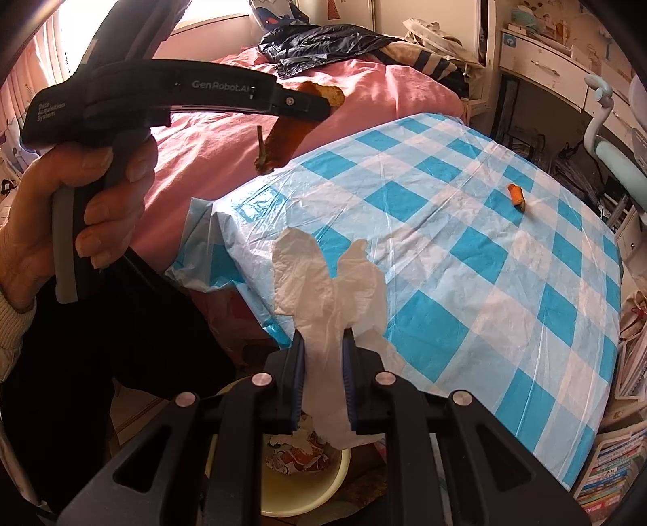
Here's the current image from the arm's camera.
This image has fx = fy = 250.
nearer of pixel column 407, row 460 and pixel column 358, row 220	pixel column 407, row 460
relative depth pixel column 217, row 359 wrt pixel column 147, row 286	112 mm
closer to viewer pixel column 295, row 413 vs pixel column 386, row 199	pixel column 295, row 413
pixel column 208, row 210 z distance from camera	286 mm
